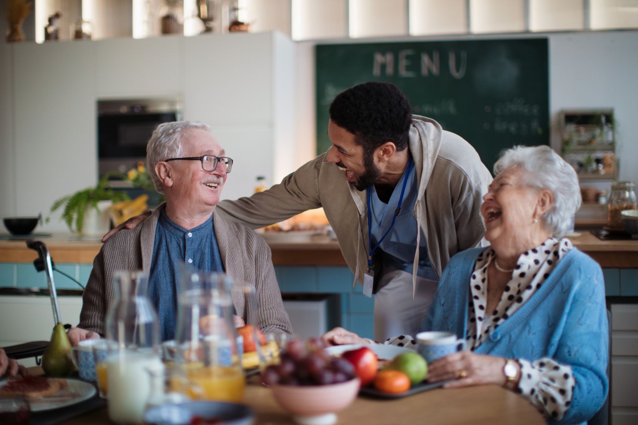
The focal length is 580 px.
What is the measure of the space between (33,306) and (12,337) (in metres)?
0.19

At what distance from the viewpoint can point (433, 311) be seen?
1.69 meters

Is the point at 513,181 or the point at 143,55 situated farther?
the point at 143,55

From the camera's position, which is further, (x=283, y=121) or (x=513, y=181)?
(x=283, y=121)

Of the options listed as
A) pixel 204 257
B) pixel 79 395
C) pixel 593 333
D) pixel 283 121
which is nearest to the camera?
pixel 79 395

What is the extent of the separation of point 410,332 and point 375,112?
903mm

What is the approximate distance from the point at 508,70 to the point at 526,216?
148 inches

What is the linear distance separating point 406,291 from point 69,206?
1977mm

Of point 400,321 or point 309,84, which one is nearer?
point 400,321

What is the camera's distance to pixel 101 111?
17.0ft

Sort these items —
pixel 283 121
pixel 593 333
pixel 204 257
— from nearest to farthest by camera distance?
pixel 593 333
pixel 204 257
pixel 283 121

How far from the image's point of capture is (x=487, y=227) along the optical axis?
162cm

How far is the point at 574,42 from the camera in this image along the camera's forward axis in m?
4.99

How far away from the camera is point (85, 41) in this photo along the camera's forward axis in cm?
519

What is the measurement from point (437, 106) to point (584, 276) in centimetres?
384

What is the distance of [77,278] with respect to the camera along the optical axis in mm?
2938

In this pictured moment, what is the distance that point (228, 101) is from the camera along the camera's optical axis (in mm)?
4883

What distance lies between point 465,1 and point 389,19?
2.22 ft

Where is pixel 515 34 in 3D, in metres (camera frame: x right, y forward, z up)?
(1.69, 5.02, 1.53)

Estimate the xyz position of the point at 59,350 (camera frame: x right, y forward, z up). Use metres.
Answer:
(-0.57, 1.29, -0.30)

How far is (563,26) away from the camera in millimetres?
5020

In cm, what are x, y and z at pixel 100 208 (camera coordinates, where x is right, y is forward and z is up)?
(-121, 324, 2)

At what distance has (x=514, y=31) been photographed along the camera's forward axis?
5.03 meters
